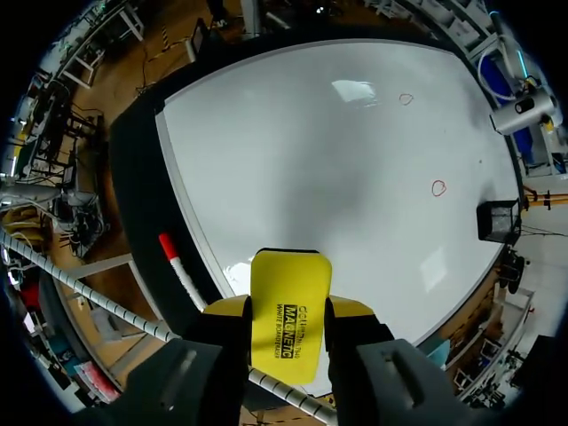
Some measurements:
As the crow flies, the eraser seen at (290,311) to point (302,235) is 0.130 meters.
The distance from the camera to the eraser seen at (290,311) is 0.098 meters.
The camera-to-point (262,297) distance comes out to 0.099 meters.
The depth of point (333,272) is 0.225 meters.
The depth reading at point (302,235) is 0.223 meters.
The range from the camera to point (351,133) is 0.223 meters.
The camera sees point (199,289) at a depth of 0.223 meters.
